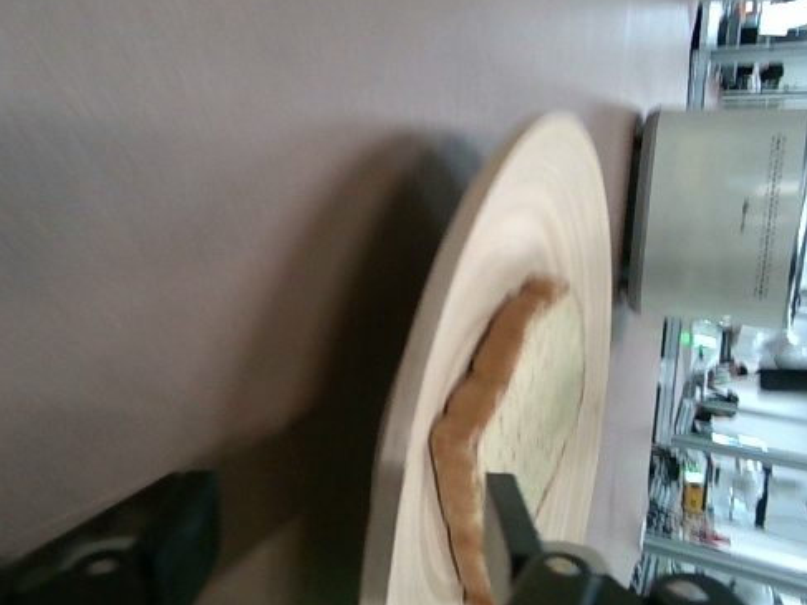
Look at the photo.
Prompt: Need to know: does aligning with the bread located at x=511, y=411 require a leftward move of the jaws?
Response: No.

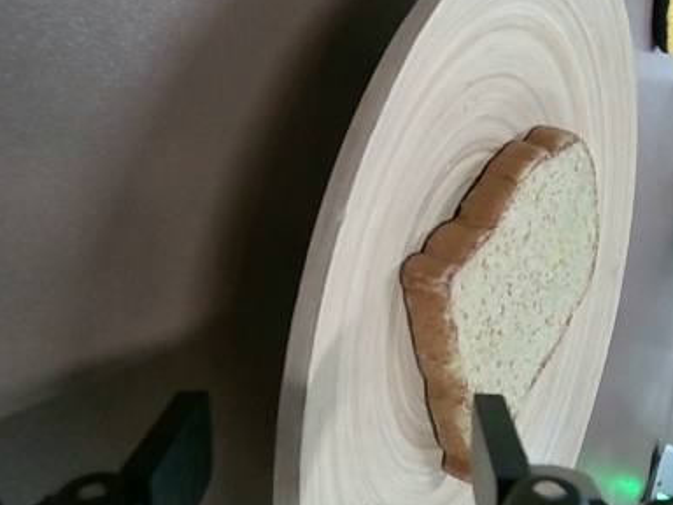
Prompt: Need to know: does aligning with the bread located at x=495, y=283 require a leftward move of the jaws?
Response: No.

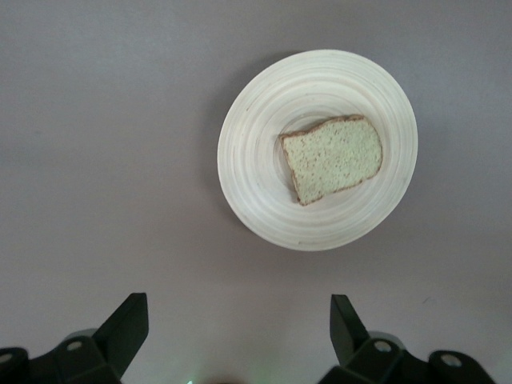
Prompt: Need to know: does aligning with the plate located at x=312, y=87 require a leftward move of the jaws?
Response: No.

